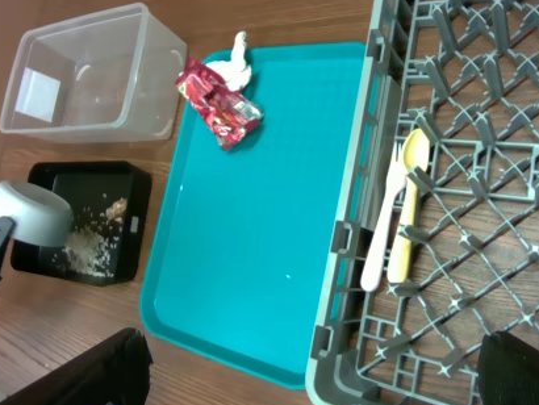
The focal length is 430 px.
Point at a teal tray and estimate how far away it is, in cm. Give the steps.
Location: (239, 253)
Endpoints: (218, 360), (276, 47)
Size in the image = sqrt((276 - 218)^2 + (360 - 47)^2) = 318 px
True size: about 41.5 cm
Depth = focal length * true size / size in the image = 430 * 41.5 / 318 = 56.1 cm
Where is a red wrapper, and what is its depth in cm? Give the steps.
Location: (230, 115)
Endpoints: (186, 65), (245, 134)
Size in the image = sqrt((245 - 186)^2 + (134 - 65)^2) = 91 px
True size: about 12.3 cm
Depth = focal length * true size / size in the image = 430 * 12.3 / 91 = 58.1 cm
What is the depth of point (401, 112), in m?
0.468
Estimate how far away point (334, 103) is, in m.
0.532
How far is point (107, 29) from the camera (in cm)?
66.9
